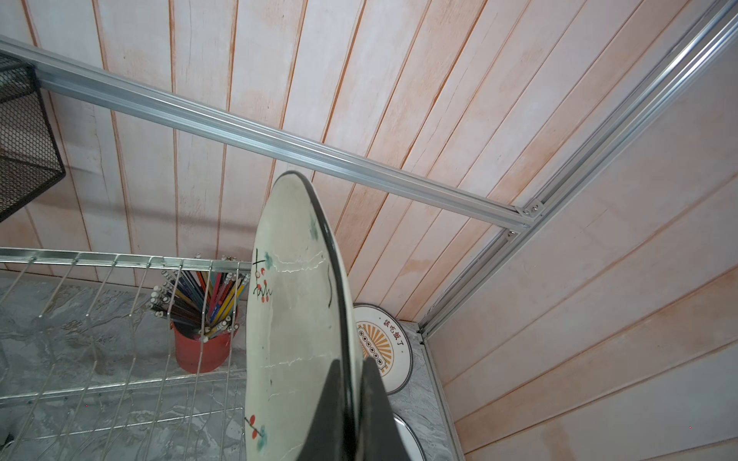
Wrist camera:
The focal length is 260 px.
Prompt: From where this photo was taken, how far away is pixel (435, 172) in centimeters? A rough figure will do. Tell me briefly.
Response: 46 cm or so.

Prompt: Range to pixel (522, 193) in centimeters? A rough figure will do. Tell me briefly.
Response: Pixel (522, 193) sits about 49 cm away.

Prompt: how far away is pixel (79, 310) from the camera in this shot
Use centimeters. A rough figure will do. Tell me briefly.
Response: Somewhere near 46 cm.

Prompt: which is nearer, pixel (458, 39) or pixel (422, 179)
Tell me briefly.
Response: Pixel (458, 39) is closest.

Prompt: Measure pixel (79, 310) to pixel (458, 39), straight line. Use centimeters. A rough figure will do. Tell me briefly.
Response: 73 cm

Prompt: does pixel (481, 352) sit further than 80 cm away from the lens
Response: nope

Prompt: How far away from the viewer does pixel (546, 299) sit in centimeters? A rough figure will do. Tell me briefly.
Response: Around 48 cm.

